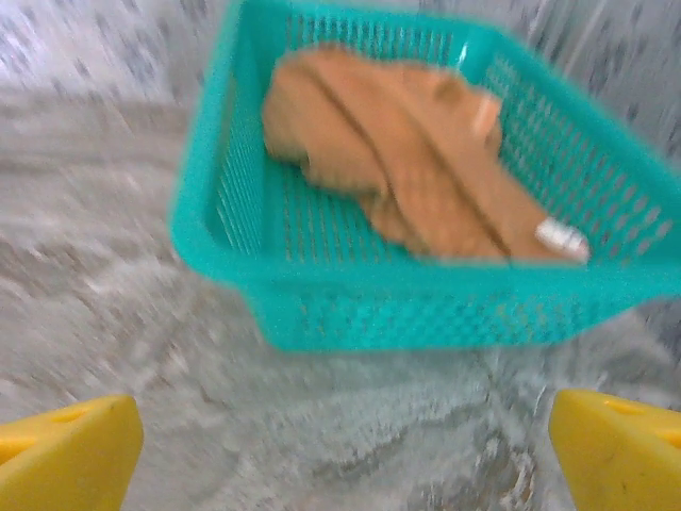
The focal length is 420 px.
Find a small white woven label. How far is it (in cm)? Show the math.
Position in the image: (559, 236)
Endpoints: (538, 226), (589, 251)
Size in pixels = √((589 − 538)² + (251 − 226)²) = 57 px
Actual size ≈ 3.4 cm
Depth = focal length × actual size ÷ size in pixels = 420 × 3.4 ÷ 57 = 25.1 cm
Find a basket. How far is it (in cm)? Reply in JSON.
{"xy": [325, 286], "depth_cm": 14.1}
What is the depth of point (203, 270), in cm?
13.8
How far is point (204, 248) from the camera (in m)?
0.143
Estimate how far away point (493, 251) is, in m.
0.258
